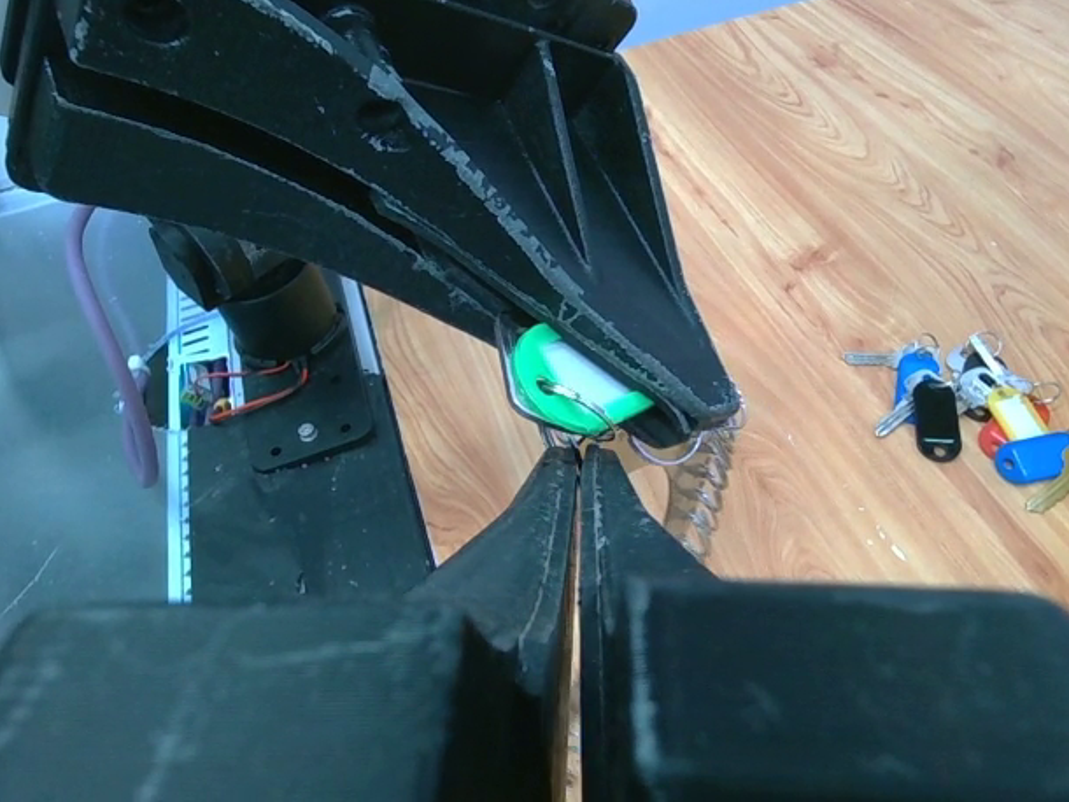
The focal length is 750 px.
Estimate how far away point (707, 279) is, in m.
0.491
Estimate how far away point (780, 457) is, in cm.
40.0
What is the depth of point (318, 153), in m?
0.119
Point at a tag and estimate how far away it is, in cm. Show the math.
Position in the image: (575, 379)
Edge pixels: (511, 352), (616, 428)
Apparent size = √((616 − 511)² + (428 − 352)²) = 130 px
Physical size ≈ 2.4 cm
Depth = focal length × physical size ÷ apparent size = 750 × 2.4 ÷ 130 = 13.8 cm
